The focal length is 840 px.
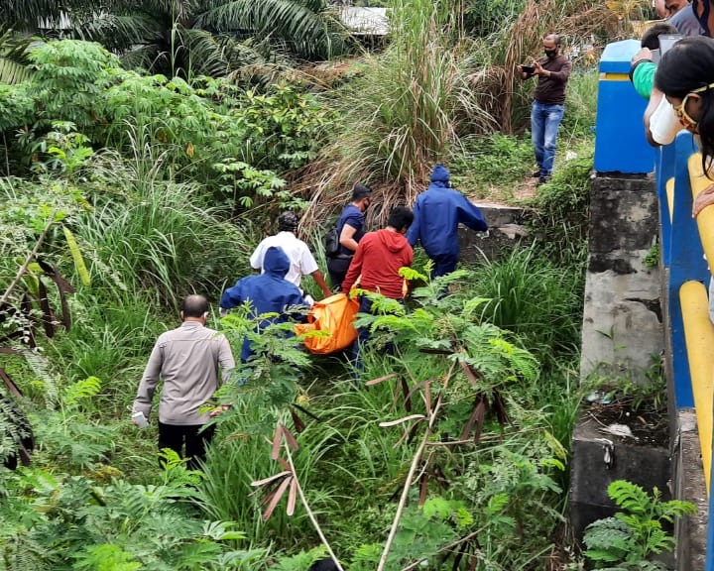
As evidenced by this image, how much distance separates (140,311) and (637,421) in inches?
169

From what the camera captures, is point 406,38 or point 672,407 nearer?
point 672,407

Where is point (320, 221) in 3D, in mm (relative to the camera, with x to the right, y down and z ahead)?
(-367, -648, 8516)

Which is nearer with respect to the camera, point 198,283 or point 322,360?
point 322,360

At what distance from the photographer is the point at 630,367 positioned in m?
4.41

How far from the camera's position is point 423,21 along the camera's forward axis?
9344 mm

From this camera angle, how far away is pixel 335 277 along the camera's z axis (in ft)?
23.0

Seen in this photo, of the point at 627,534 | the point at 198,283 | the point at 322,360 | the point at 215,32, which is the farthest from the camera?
the point at 215,32

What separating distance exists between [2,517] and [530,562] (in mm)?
2655

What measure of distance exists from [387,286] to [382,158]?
2990mm

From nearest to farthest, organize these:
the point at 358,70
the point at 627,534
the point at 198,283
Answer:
the point at 627,534, the point at 198,283, the point at 358,70

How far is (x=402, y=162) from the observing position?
27.9 ft

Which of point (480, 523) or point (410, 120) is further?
point (410, 120)

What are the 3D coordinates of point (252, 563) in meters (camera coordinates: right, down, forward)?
(-0.51, 1.35, 4.09)

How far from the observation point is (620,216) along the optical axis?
5.02 m

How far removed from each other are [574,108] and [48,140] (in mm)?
6364

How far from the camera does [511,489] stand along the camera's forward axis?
378 cm

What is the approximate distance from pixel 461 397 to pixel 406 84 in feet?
19.9

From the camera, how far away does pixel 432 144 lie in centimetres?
888

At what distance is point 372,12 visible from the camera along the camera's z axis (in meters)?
12.1

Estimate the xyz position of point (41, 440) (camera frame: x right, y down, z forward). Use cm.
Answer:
(-120, 59, 320)

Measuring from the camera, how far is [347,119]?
920 centimetres

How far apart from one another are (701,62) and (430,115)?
21.4 feet
